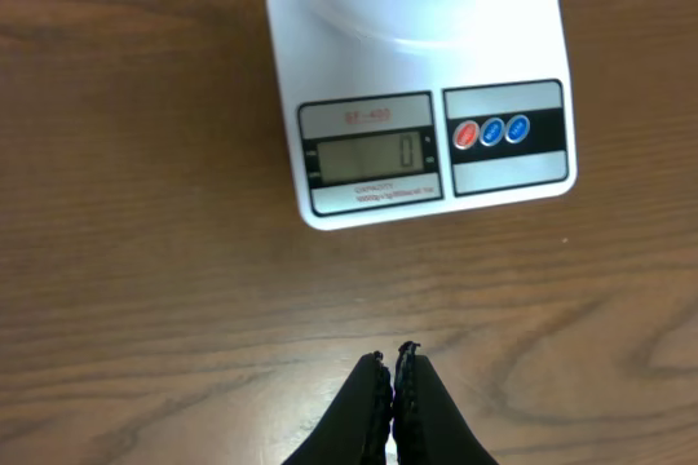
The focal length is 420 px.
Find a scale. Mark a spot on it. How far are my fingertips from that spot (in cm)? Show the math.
Where the fingertips would meet: pixel (392, 381), depth: about 9.5 cm
Scale: pixel (425, 82), depth: about 21.1 cm
Forward = object depth - fingertip depth = 21.1 - 9.5 = 11.6 cm
Right of the fingertips: about 1.6 cm
Down from the fingertips: about -11.0 cm
Distance = sqrt(forward^2 + right^2 + down^2) = sqrt(11.6^2 + 1.6^2 + (-11.0)^2) = 16.1 cm
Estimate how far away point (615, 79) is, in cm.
25.5
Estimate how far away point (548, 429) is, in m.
0.243
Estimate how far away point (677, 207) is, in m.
0.261
